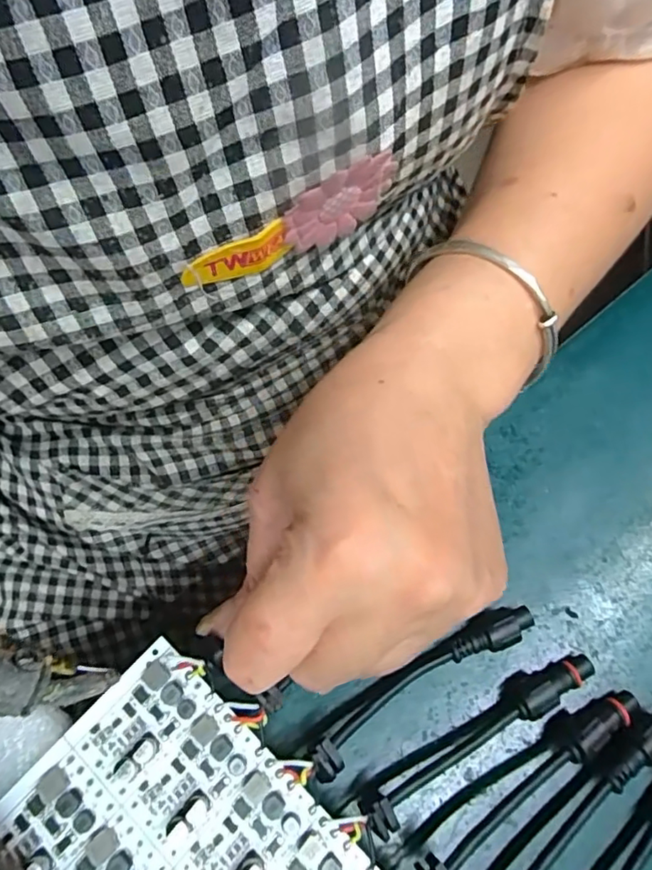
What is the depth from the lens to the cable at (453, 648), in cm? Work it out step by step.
Edge pixels: (311, 767), (526, 607)
Actual size across the view ≈ 9.3 cm
Apparent size = √((526 − 311)² + (767 − 607)²) = 268 px
Focal length ≈ 550 px
Depth = focal length × actual size / apparent size = 550 × 9.3 / 268 = 19.1 cm
